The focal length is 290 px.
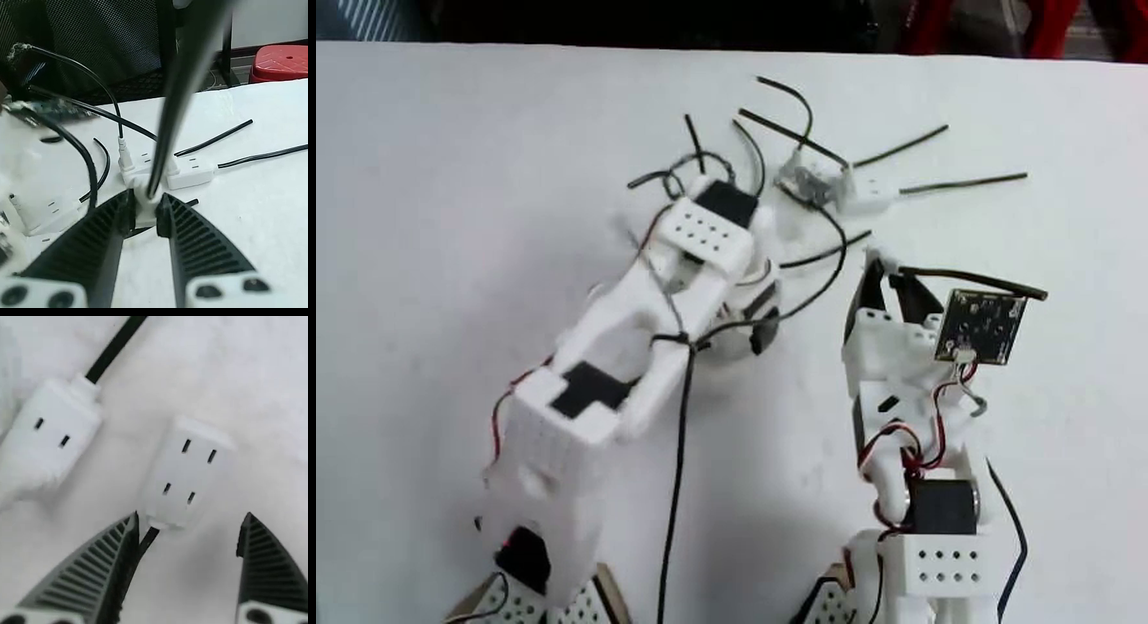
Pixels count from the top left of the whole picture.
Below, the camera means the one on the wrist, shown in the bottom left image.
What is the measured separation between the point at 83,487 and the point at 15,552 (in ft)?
0.21

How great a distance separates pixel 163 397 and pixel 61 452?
2.03 inches

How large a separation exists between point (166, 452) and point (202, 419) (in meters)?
0.02

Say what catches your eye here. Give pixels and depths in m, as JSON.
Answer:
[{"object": "two-slot socket", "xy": [40, 451], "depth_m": 0.129}, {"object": "four-slot socket", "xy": [187, 473], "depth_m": 0.141}]

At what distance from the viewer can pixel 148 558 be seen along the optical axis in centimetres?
17.2

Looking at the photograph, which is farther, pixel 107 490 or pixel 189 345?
pixel 107 490

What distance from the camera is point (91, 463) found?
13.9cm

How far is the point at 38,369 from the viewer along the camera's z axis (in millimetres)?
118

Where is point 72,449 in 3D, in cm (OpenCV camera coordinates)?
(-3.7, -0.9, 13.0)

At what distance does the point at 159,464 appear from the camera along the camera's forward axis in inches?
5.47

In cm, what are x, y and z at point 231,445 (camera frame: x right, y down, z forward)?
(3.6, -1.1, 13.5)

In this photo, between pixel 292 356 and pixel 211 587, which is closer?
pixel 292 356

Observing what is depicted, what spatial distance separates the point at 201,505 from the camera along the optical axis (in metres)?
0.15

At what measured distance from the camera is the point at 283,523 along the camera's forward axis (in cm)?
16.0

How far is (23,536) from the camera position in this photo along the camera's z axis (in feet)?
0.53

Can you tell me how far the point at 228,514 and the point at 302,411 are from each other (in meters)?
0.06

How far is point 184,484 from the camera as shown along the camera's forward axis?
0.14 metres
